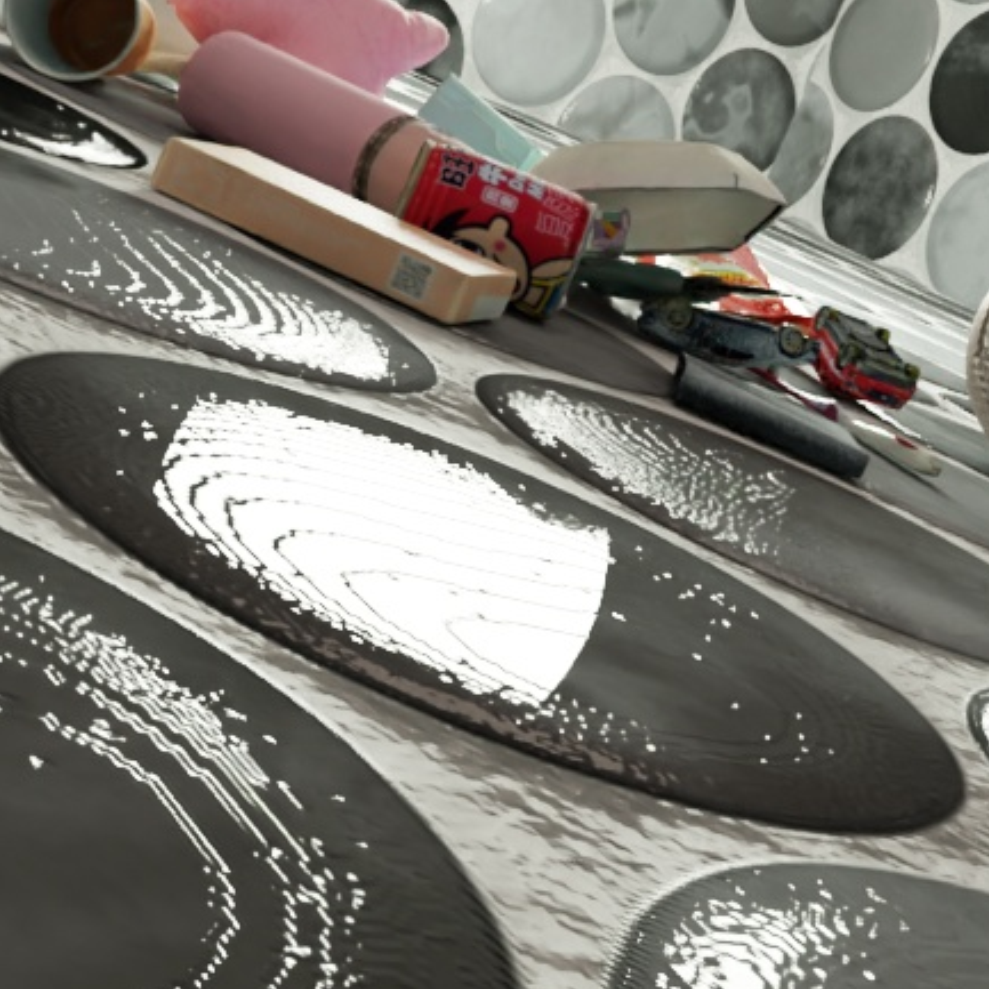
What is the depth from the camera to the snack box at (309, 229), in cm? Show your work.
Edges: (159, 150), (506, 310)
Real size across the line of sight ~ 17.7 cm
Size in the image = sqrt((506 - 159)**2 + (310 - 150)**2) = 382 px
Focal length ~ 2100 px
Distance from the camera = focal length * real size / size in the image = 2100 * 17.7 / 382 = 97.3 cm
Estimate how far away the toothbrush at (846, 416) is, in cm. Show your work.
Edges: (761, 370), (941, 473)
Real size across the line of sight ~ 11.5 cm
Size in the image = sqrt((941 - 761)**2 + (473 - 370)**2) = 207 px
Distance from the camera = focal length * real size / size in the image = 2100 * 11.5 / 207 = 116.7 cm
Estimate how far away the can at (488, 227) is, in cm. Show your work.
Edges: (408, 187), (579, 269)
Real size across the line of sight ~ 9.6 cm
Size in the image = sqrt((579 - 408)**2 + (269 - 187)**2) = 190 px
Distance from the camera = focal length * real size / size in the image = 2100 * 9.6 / 190 = 106.1 cm
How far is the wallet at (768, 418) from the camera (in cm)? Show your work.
Edges: (672, 375), (868, 462)
Real size across the line of sight ~ 10.5 cm
Size in the image = sqrt((868 - 672)**2 + (462 - 375)**2) = 214 px
Distance from the camera = focal length * real size / size in the image = 2100 * 10.5 / 214 = 103.0 cm
